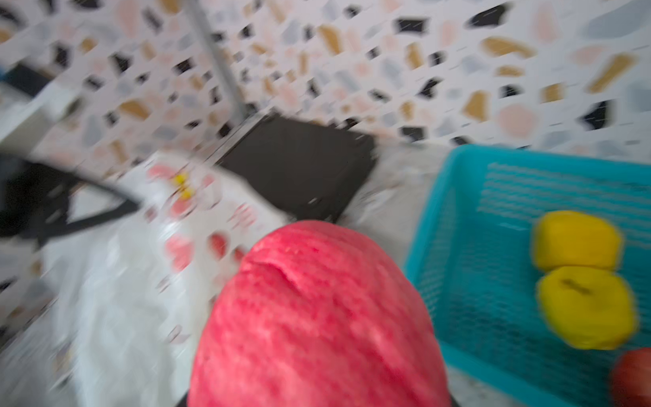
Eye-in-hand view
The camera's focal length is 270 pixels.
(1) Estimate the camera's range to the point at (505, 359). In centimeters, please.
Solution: 29.7 cm
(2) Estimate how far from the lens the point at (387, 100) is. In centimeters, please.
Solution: 53.5 cm
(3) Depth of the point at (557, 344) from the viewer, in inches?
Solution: 11.6 in
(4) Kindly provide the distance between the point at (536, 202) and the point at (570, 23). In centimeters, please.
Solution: 20.4 cm
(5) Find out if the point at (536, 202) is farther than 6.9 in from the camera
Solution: yes
